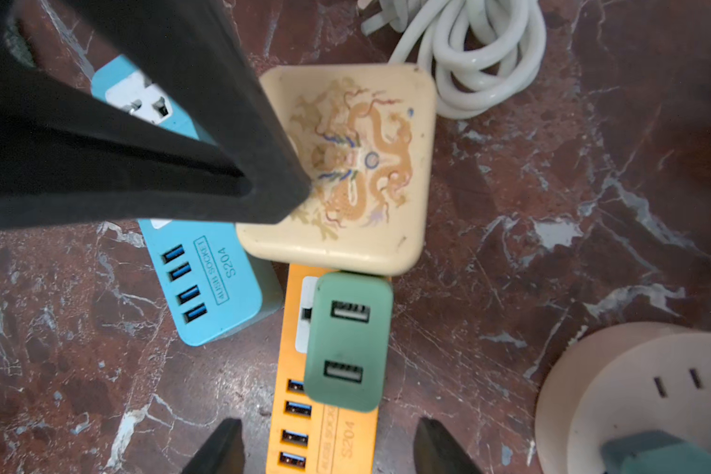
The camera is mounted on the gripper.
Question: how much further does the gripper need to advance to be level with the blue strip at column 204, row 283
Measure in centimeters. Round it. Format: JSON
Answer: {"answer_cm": 7}

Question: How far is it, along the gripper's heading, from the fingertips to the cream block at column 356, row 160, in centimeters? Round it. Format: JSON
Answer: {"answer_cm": 3}

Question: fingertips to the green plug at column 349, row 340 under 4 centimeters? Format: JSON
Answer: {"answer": true}

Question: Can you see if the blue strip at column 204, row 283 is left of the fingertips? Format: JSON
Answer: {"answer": true}

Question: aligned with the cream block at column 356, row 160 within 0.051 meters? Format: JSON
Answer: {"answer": false}

